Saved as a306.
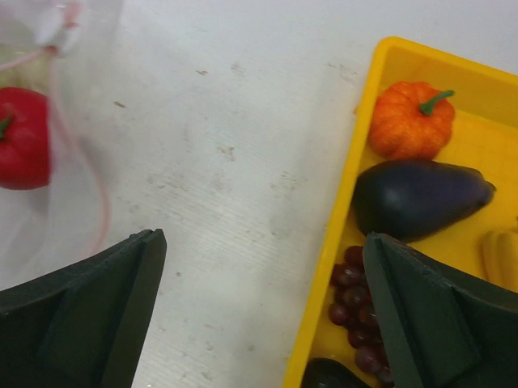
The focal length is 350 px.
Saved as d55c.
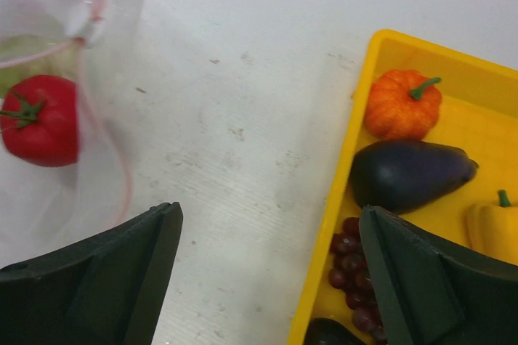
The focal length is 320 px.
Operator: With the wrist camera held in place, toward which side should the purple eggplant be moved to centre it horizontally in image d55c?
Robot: left
